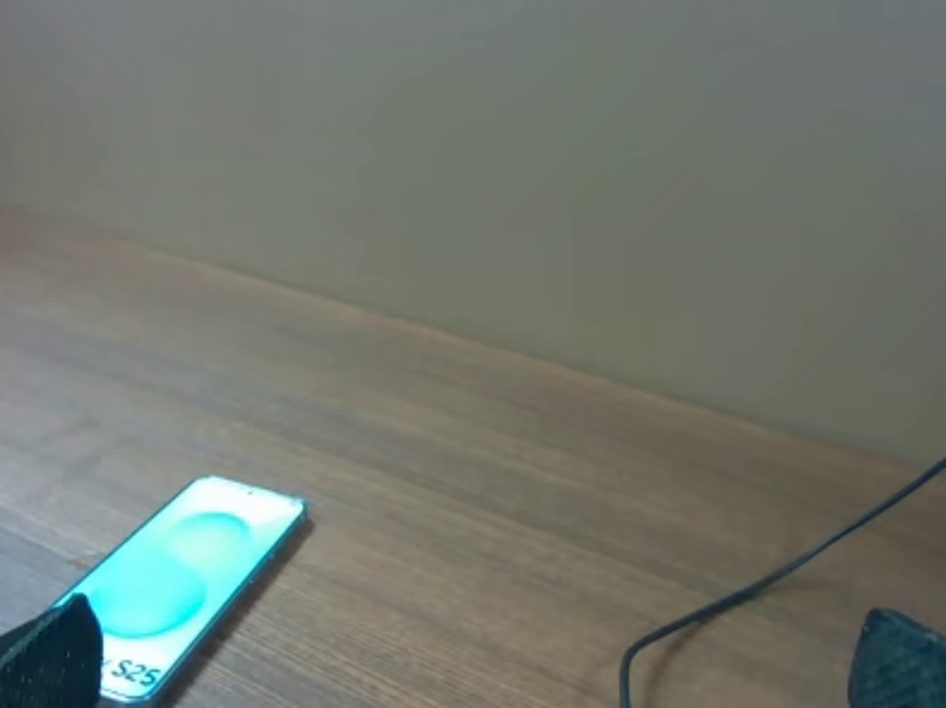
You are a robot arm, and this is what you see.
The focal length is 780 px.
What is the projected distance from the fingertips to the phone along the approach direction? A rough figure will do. 8 in.
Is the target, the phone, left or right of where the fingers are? Left.
